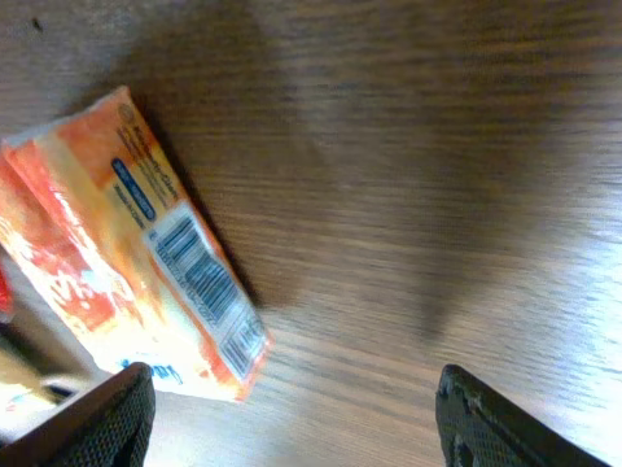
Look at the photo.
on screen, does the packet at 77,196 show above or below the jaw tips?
above

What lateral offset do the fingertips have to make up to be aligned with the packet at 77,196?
0.042 meters left

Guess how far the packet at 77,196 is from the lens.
about 0.082 meters

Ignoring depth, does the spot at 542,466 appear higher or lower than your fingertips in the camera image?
lower

